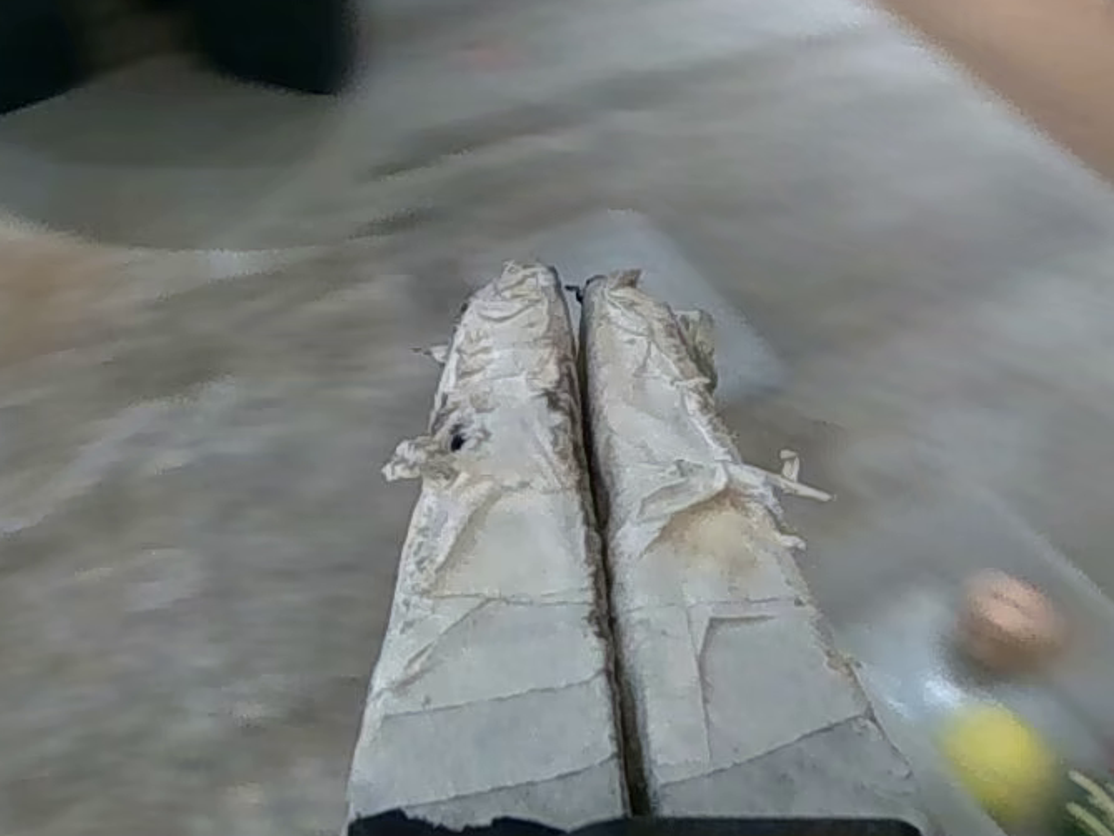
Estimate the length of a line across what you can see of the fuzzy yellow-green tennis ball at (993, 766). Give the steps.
Actual size ≈ 5.7 cm
Edge pixels: (967, 791), (1033, 730)
Size in pixels = √((1033 − 967)² + (791 − 730)²) = 90 px
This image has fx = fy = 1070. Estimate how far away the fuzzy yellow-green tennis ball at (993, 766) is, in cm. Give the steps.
Depth = focal length × actual size ÷ size in pixels = 1070 × 5.7 ÷ 90 = 67.8 cm
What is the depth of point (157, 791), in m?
0.749
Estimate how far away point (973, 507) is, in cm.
78.7
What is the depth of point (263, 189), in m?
1.218
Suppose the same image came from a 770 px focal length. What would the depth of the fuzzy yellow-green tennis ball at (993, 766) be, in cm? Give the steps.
Depth = focal length × actual size ÷ size in pixels = 770 × 5.7 ÷ 90 = 48.8 cm
